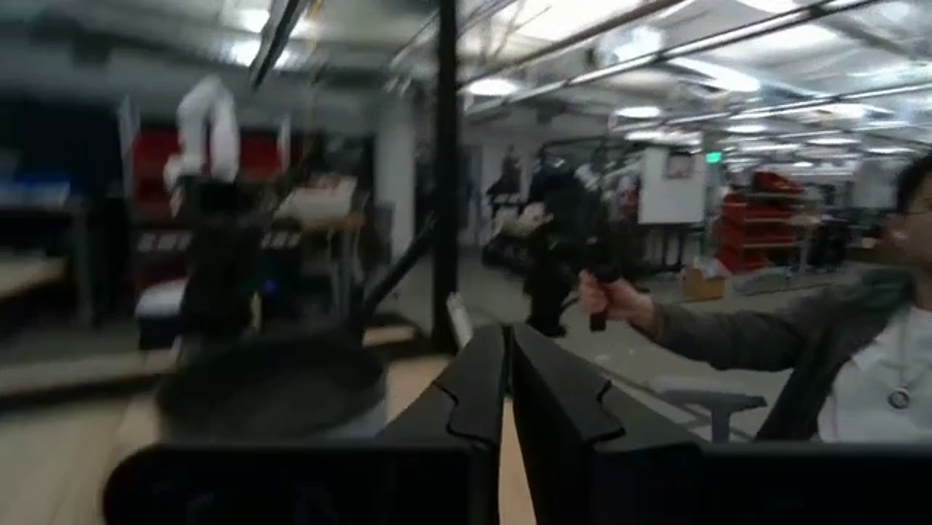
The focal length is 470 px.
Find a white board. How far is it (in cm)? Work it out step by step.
Pixel: (674, 175)
Edges: (671, 223), (674, 153)
Size in the image = sqrt((674 - 671)^2 + (223 - 153)^2) = 70 px
Actual size ≈ 75.8 cm
Depth = focal length * actual size / size in the image = 470 * 75.8 / 70 = 508.9 cm
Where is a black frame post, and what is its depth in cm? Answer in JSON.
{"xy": [447, 174], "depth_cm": 82.0}
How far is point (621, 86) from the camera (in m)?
5.275
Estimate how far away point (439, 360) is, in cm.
84.9
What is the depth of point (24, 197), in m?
3.563
